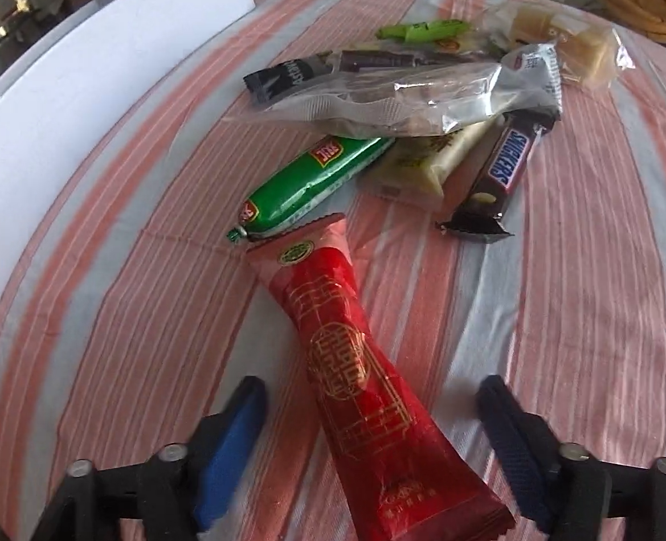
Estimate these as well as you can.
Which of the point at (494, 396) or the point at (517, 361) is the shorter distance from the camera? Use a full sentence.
Between the point at (494, 396) and the point at (517, 361), the one closer to the camera is the point at (494, 396).

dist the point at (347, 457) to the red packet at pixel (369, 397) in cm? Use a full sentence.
The 3D distance between the point at (347, 457) and the red packet at pixel (369, 397) comes to 1.8 centimeters.

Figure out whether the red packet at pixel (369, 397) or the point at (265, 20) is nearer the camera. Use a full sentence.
Of the red packet at pixel (369, 397) and the point at (265, 20), the one nearer the lens is the red packet at pixel (369, 397).

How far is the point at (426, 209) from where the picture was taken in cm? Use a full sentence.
The point at (426, 209) lies at roughly 15.8 centimeters from the camera.

